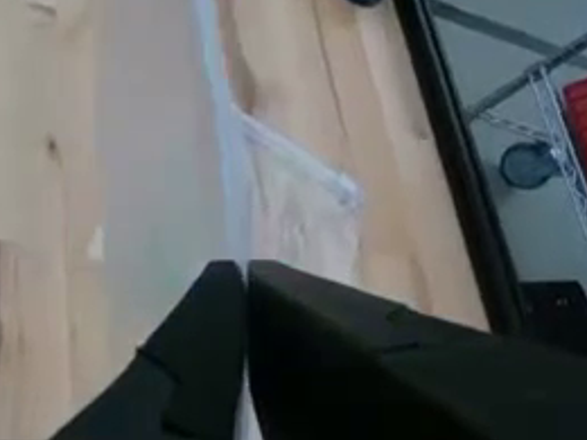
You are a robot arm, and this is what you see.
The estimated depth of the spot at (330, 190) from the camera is 50.4 cm.
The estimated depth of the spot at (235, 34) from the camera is 51.1 cm.
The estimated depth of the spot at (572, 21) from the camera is 270.8 cm.
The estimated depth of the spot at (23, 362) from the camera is 32.8 cm.
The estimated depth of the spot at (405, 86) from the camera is 60.7 cm.
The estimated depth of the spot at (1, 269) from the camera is 33.7 cm.
